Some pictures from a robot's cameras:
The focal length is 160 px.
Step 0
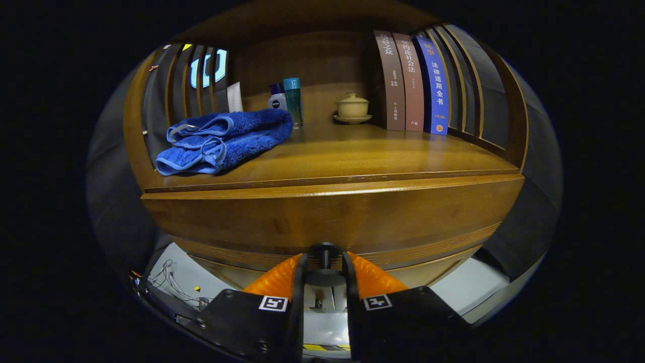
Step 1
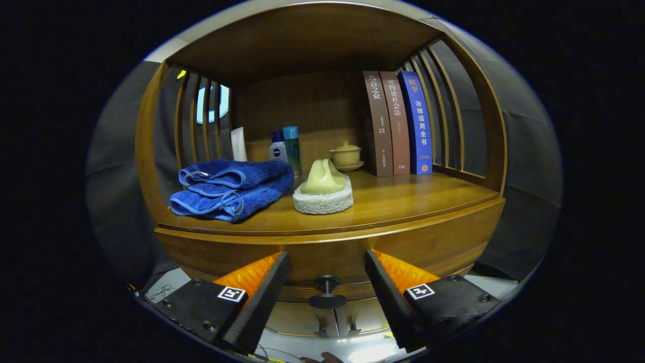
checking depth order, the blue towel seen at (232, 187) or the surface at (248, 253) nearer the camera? surface at (248, 253)
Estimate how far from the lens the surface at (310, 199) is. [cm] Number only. 17.9
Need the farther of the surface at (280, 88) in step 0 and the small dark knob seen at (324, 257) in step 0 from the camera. surface at (280, 88) in step 0
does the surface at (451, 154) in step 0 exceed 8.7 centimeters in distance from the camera yes
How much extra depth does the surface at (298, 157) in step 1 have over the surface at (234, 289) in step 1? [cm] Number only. 34.6
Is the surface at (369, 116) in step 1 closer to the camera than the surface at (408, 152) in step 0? no
